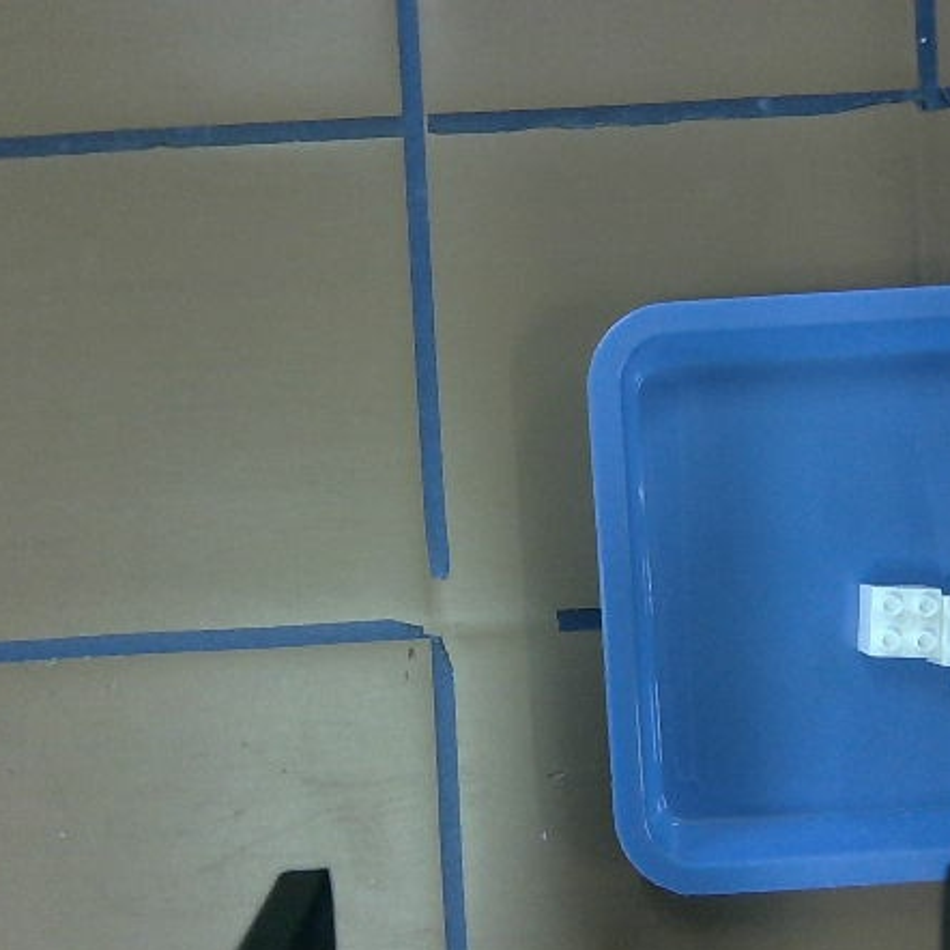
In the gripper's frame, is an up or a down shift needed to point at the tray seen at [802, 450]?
Move the gripper up.

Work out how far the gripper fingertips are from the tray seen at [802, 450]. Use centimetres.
The tray seen at [802, 450] is 34.1 cm away.

